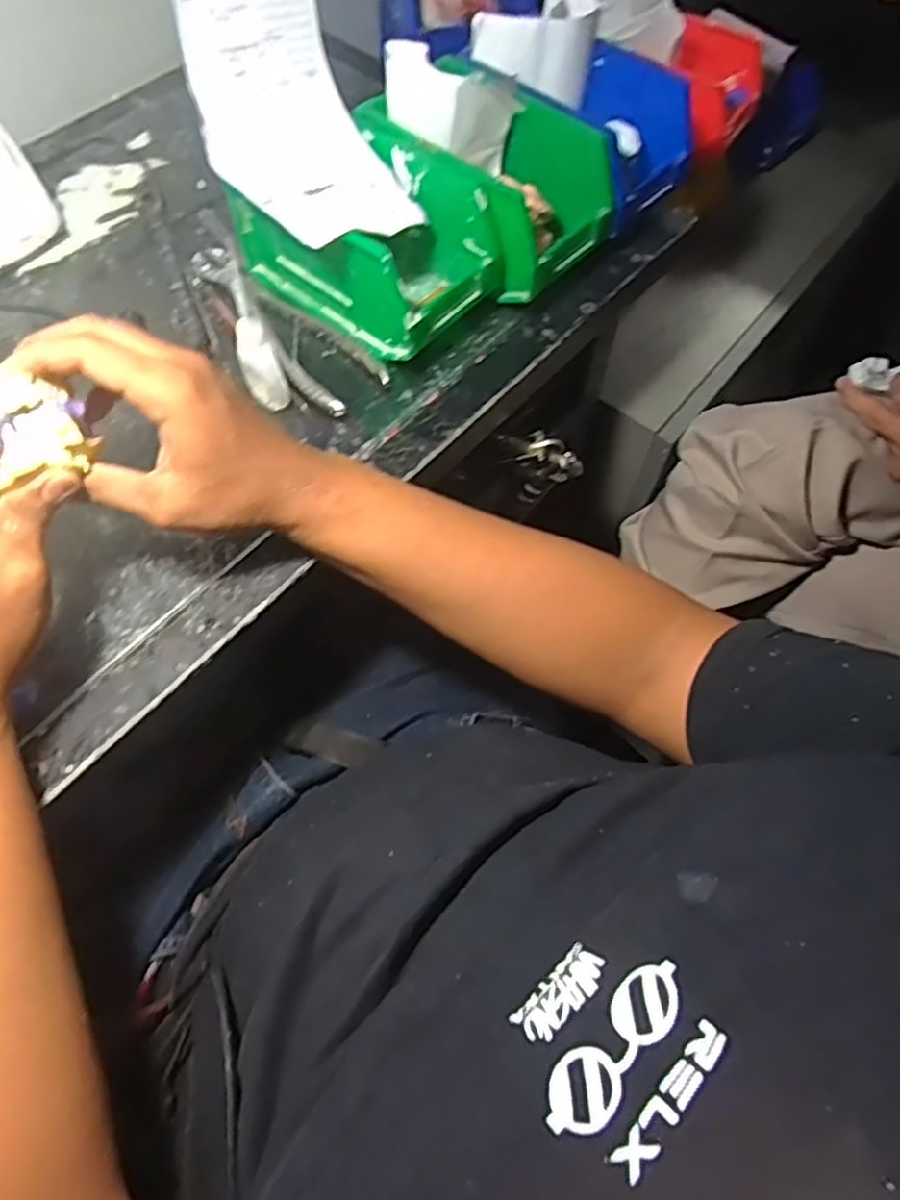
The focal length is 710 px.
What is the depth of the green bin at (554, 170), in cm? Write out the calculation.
Edges: (518, 89), (546, 290)
Actual span ≈ 15.3 cm
Span in the image = √((546 - 518)² + (290 - 89)²) = 203 px
Distance = focal length × actual span / span in the image = 710 × 15.3 / 203 = 53.5 cm
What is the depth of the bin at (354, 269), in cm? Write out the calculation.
Edges: (356, 109), (491, 295)
Actual span ≈ 16.5 cm
Span in the image = √((491 - 356)² + (295 - 109)²) = 230 px
Distance = focal length × actual span / span in the image = 710 × 16.5 / 230 = 50.9 cm
